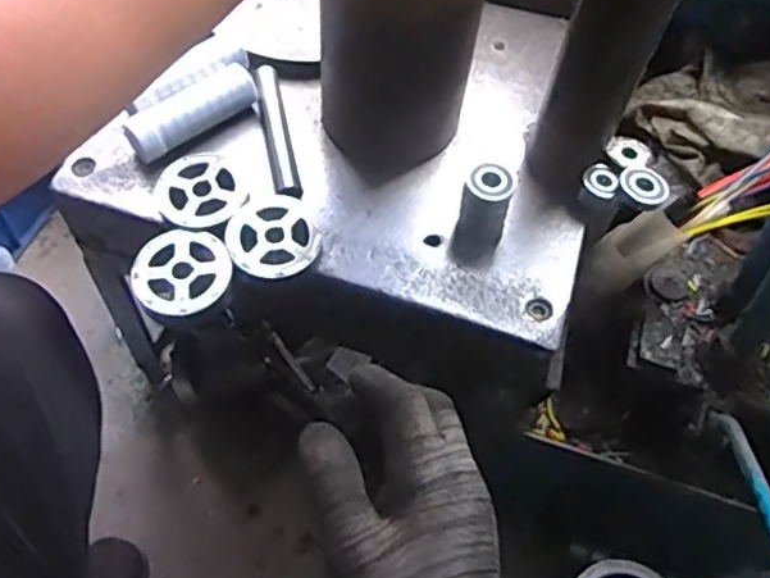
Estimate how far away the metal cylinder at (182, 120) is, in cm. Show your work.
Edges: (131, 146), (252, 79)
Physical span ~ 12.8 cm
Span in the image = sqrt((252 - 131)**2 + (146 - 79)**2) = 138 px
Focal length ~ 730 px
Distance from the camera = focal length * physical span / span in the image = 730 * 12.8 / 138 = 67.7 cm
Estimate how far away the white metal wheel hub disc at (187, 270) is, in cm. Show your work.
Edges: (129, 275), (233, 275)
Physical span ~ 8.3 cm
Span in the image = 233 - 129 = 104 px
Distance from the camera = focal length * physical span / span in the image = 730 * 8.3 / 104 = 58.3 cm
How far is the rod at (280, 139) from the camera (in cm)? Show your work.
Edges: (262, 64), (289, 196)
Physical span ~ 12.3 cm
Span in the image = sqrt((289 - 262)**2 + (196 - 64)**2) = 135 px
Distance from the camera = focal length * physical span / span in the image = 730 * 12.3 / 135 = 66.5 cm
